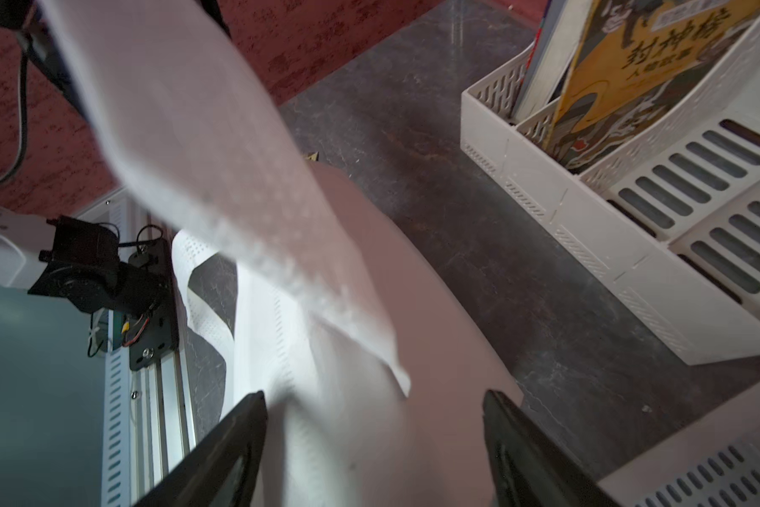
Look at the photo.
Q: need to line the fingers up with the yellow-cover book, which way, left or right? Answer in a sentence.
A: With respect to the fingers, the yellow-cover book is located on the right.
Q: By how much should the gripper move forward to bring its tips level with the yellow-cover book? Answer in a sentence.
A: Looking down the gripper's axis, the fingertips are behind the yellow-cover book by 210 mm.
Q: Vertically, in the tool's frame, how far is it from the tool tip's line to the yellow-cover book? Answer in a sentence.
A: In the wrist camera image, the vertical offset of the yellow-cover book from the gripper's pointing line is 122 mm up.
